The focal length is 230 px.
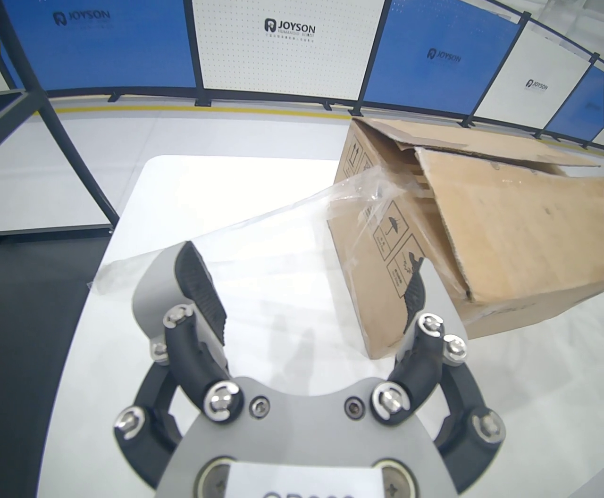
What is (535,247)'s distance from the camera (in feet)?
0.51

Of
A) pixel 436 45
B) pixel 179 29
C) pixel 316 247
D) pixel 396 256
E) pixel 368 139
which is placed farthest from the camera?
pixel 436 45

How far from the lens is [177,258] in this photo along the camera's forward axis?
0.09m

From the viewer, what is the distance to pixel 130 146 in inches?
57.17

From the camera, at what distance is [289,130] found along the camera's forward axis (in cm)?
187.7

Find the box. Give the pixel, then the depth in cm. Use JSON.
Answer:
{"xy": [495, 236], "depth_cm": 15.0}

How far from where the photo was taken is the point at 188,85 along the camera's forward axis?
1.84 m

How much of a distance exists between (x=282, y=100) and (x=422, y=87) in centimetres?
138.2

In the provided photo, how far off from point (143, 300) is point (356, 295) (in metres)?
0.24

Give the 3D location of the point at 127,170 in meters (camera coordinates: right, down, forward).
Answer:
(-1.090, -0.478, 1.310)

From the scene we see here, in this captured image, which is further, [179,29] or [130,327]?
[179,29]

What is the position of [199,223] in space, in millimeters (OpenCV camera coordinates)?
(-166, -39, 343)

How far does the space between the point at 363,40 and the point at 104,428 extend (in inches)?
100.71

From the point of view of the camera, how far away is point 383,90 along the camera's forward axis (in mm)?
2131

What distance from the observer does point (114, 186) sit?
3.992ft

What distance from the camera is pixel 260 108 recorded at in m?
2.05

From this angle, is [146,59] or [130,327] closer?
[130,327]

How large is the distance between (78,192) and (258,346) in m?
1.53
